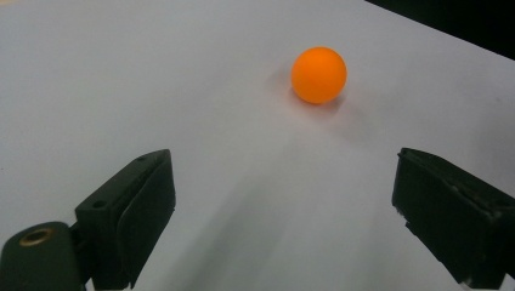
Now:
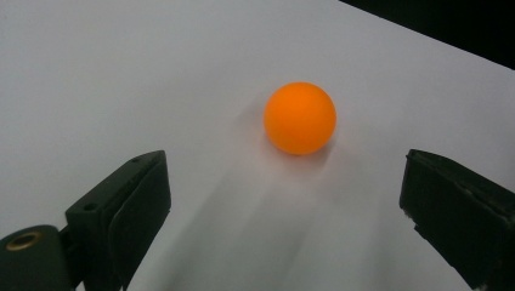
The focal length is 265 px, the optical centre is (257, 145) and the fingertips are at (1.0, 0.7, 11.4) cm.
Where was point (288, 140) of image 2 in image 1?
[309, 91]
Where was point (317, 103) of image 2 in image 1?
[333, 63]
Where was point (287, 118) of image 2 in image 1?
[309, 72]
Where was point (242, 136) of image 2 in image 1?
[272, 91]
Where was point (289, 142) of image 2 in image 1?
[310, 93]
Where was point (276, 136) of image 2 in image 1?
[300, 88]
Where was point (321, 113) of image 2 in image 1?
[335, 70]
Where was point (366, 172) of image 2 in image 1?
[369, 122]
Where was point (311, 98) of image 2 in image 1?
[328, 59]
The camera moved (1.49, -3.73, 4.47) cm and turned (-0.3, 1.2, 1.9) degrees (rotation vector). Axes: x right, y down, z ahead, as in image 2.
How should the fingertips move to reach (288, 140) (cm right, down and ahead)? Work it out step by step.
Same point in image 1: (309, 91)
Lens distortion: small
With the camera's turn undone = (309, 91) rotated by (0.3, -1.2, -1.9) degrees = (301, 88)
Shift in y = 88 − 140 = -52 px
Pixels from centre = 88 − 145 = -57 px
Depth = (focal length × move down − pixels from centre × move ahead) / shift = (265 × (-3.73) − (-57) × 4.47) / (-52) = (-988.45 − (-254.79)) / (-52) = -733.66 / (-52) = 14.1 cm
Right of the camera = (x − centre x) × depth / focal length = (288 − 257) × 14.1 / 265 = 1.6 cm
Down from the camera = (y − centre y) × depth / focal length = (140 − 145) × 14.1 / 265 = -0.3 cm
Offset = (right, down, depth) − fingertips = (1.6, -0.3, 14.1) − (1.0, 0.7, 11.4) = (0.6, -1.0, 2.7) cm
Between the fingers? no
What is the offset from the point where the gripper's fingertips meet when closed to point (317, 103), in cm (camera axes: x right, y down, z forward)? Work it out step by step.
Same point in image 1: (333, 63)
Lens distortion: small
With the camera's turn undone = (333, 63) rotated by (0.3, -1.2, -1.9) degrees = (324, 60)
Shift in y = 60 − 103 = -43 px
Pixels from centre = 60 − 145 = -85 px
Depth = (focal length × move down − pixels from centre × move ahead) / shift = (265 × (-3.73) − (-85) × 4.47) / (-43) = (-988.45 − (-379.95)) / (-43) = -608.5 / (-43) = 14.2 cm
Right of the camera = (x − centre x) × depth / focal length = (317 − 257) × 14.2 / 265 = 3.2 cm
Down from the camera = (y − centre y) × depth / focal length = (103 − 145) × 14.2 / 265 = -2.3 cm
Offset = (right, down, depth) − fingertips = (3.2, -2.3, 14.2) − (1.0, 0.7, 11.4) = (2.2, -3.0, 2.8) cm
Between the fingers? no
